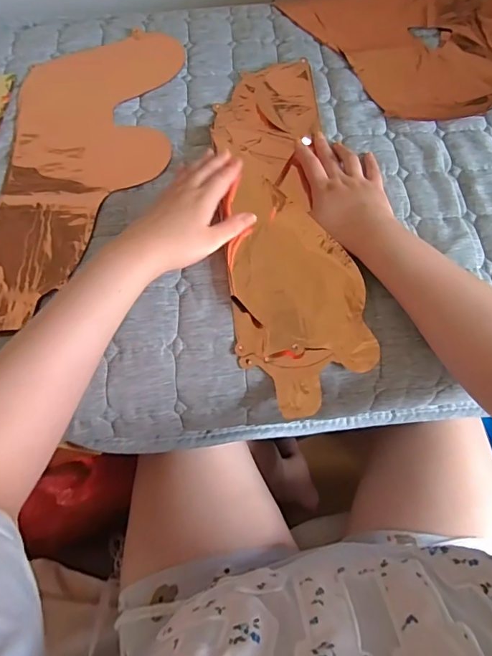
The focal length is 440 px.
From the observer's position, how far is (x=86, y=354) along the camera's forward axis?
0.399 metres

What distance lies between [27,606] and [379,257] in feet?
1.191

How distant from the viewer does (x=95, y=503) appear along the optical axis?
737 mm

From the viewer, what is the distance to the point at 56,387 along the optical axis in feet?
1.262

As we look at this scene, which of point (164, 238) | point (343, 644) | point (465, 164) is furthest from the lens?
point (465, 164)

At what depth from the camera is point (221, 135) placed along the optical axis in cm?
51.9

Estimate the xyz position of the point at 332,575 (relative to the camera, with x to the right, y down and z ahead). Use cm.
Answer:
(6.4, 16.8, 34.8)

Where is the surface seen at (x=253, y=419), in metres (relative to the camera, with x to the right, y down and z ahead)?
(0.011, 0.085, 0.474)

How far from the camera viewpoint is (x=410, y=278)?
0.405 m

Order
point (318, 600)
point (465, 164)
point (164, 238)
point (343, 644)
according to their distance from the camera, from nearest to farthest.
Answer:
point (343, 644) → point (318, 600) → point (164, 238) → point (465, 164)

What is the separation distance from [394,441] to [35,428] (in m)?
0.457

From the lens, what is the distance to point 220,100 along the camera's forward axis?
0.547 m

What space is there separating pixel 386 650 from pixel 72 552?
548 millimetres

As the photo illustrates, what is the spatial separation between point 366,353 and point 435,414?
0.249 meters

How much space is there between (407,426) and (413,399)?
0.182 meters

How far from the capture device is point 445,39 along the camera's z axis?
21.07 inches

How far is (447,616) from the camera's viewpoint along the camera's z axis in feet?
0.934

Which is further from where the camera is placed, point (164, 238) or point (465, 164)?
point (465, 164)

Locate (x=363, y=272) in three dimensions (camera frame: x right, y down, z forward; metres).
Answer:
(0.121, -0.060, 0.435)

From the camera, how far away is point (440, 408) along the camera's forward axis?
0.606 meters

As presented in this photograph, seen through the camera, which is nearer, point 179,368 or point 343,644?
point 343,644

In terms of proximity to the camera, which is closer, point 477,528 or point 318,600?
point 318,600

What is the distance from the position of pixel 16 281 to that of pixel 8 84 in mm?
318
